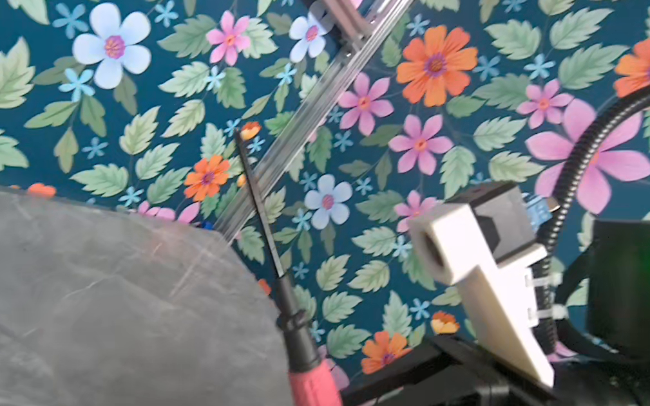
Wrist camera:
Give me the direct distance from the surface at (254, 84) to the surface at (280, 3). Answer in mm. about 108 mm
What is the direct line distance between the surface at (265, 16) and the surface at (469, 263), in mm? about 486 mm
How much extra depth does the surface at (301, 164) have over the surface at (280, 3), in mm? about 173 mm
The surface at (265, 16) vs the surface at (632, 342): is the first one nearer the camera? no
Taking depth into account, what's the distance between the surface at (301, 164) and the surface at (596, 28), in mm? about 451 mm
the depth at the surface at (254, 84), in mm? about 638 mm
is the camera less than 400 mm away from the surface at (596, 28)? no
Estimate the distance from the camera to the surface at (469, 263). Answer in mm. about 189 mm
